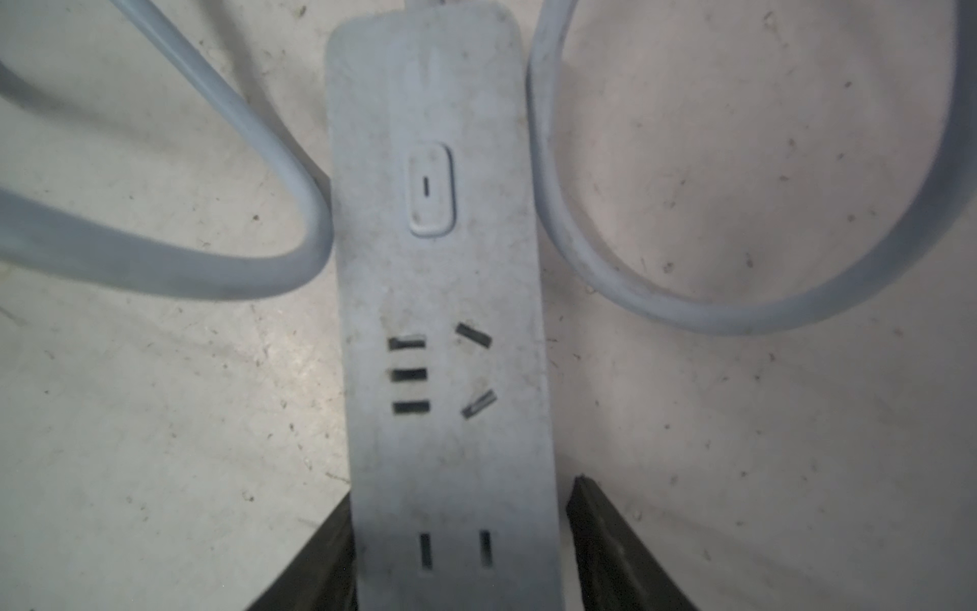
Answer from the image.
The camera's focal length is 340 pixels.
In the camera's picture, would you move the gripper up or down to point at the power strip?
up
